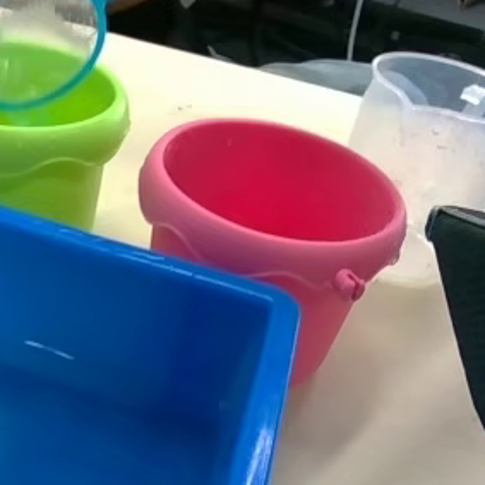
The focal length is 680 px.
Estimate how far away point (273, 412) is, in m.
0.193
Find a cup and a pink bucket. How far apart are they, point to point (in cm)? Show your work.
Cup: pixel (36, 160), depth ≈ 28.9 cm
Pink bucket: pixel (273, 203), depth ≈ 34.2 cm
Gap in the image plane ≈ 11.1 cm
Depth gap = 34.2 - 28.9 = 5.3 cm
Total distance = sqrt(gap in the image plane^2 + depth gap^2) = sqrt(11.1^2 + 5.3^2) = 12.3 cm
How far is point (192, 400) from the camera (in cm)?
25.6
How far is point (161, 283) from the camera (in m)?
0.235
